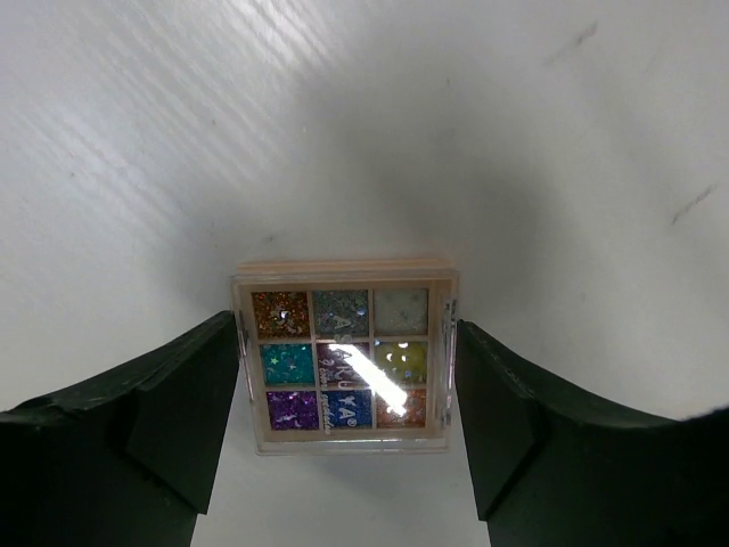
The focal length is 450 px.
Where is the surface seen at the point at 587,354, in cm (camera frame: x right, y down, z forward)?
(8.1, 2.8, 16.1)

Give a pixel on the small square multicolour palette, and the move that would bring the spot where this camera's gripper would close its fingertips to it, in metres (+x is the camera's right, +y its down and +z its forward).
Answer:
(343, 359), offset (-0.001, 0.011, 0.002)

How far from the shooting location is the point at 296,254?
0.144 metres

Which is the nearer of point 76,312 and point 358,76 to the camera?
point 358,76

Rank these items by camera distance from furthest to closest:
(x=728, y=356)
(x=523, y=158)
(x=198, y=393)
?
1. (x=728, y=356)
2. (x=523, y=158)
3. (x=198, y=393)

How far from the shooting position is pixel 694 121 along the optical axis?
131 mm

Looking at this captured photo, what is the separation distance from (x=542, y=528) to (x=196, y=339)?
0.291 ft

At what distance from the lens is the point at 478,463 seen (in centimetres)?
11.6

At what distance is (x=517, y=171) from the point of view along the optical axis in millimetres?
136

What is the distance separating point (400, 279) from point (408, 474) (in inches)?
3.55

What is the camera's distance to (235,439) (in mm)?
172

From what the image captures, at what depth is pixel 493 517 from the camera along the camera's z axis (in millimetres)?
103

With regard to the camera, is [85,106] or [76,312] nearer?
[85,106]

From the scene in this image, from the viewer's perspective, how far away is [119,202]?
0.136 m

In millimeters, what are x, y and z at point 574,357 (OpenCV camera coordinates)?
(76, 29, 162)

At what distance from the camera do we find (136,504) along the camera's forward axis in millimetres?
80

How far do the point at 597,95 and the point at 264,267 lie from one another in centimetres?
11.2

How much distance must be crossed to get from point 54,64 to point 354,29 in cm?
8.3
